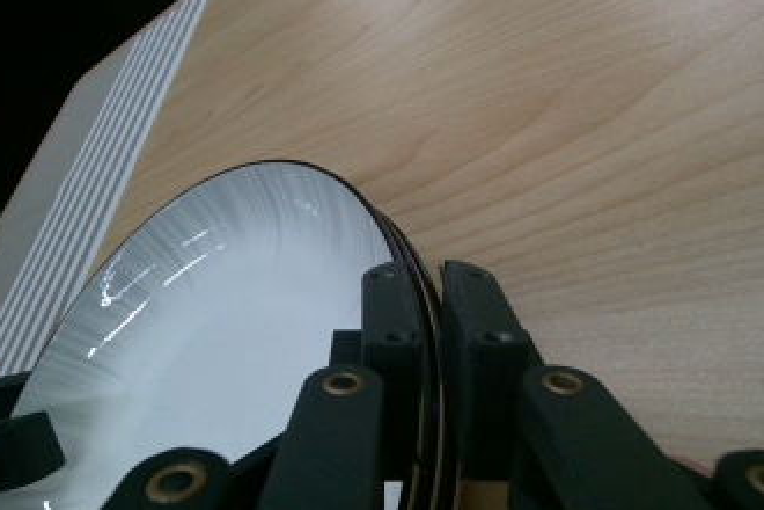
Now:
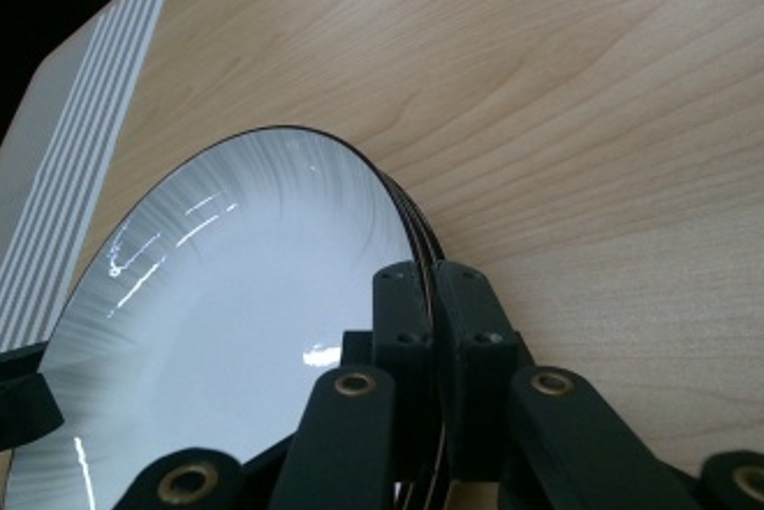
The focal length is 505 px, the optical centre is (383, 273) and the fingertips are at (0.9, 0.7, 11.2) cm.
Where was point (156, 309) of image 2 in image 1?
[147, 344]
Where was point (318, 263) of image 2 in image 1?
[312, 311]
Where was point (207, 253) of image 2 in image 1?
[201, 289]
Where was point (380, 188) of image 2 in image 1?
[377, 232]
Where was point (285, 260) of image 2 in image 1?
[279, 304]
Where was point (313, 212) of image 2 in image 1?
[310, 252]
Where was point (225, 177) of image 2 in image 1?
[224, 210]
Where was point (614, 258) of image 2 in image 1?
[640, 332]
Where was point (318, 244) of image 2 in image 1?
[313, 291]
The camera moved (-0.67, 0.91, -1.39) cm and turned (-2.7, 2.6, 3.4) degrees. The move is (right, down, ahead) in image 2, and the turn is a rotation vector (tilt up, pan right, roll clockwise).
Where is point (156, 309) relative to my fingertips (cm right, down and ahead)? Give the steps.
Match in image 1: (147, 344)
Lens distortion: small
Corrected for the turn = (147, 344) rotated by (2.7, -2.6, -3.4) degrees = (124, 336)
Parallax in x = 124 − 156 = -32 px
Pixels from centre = 124 − 383 = -259 px
Depth = (focal length × move right − pixels from centre × move ahead) / parallax = (505 × (-0.67) − (-259) × (-1.39)) / (-32) = (-338.35 − 360.01) / (-32) = -698.36 / (-32) = 21.8 cm
Right of the camera = (x − centre x) × depth / focal length = (156 − 383) × 21.8 / 505 = -9.8 cm
Down from the camera = (y − centre y) × depth / focal length = (309 − 273) × 21.8 / 505 = 1.6 cm
From the fingertips = (right, down, depth) − fingertips = (-9.8, 1.6, 21.8) − (0.9, 0.7, 11.2) = (-10.7, 0.9, 10.6) cm
If I closed now, would that point be between the fingertips? no
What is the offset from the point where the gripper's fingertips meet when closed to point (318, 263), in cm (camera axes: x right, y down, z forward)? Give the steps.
Match in image 1: (312, 311)
Lens distortion: small
Corrected for the turn = (312, 311) rotated by (2.7, -2.6, -3.4) degrees = (290, 292)
Parallax in y = 292 − 263 = 29 px
Pixels from centre = 292 − 273 = 19 px
Depth = (focal length × move down − pixels from centre × move ahead) / parallax = (505 × 0.91 − 19 × (-1.39)) / 29 = (459.55 − (-26.41)) / 29 = 485.96 / 29 = 16.8 cm
Right of the camera = (x − centre x) × depth / focal length = (318 − 383) × 16.8 / 505 = -2.2 cm
Down from the camera = (y − centre y) × depth / focal length = (263 − 273) × 16.8 / 505 = -0.3 cm
From the fingertips = (right, down, depth) − fingertips = (-2.2, -0.3, 16.8) − (0.9, 0.7, 11.2) = (-3.1, -1.0, 5.6) cm
If I closed now, would that point be between the fingertips? no
